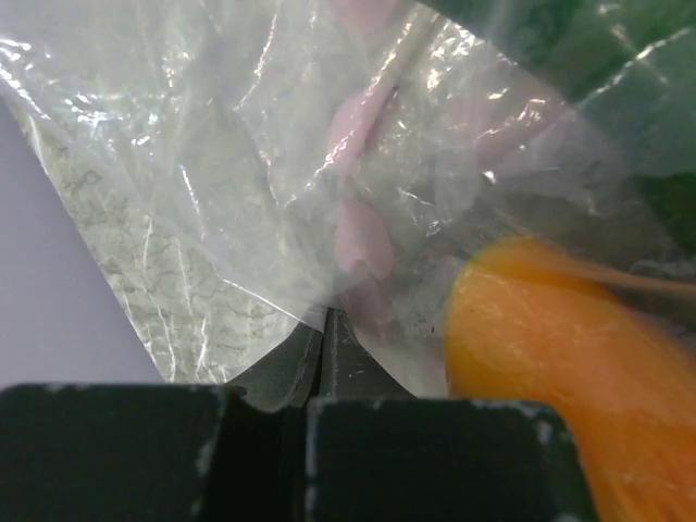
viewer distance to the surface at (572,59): 9 cm
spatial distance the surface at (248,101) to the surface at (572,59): 9 cm
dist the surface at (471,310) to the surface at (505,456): 8 cm
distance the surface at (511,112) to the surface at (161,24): 10 cm
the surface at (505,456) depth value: 3 cm
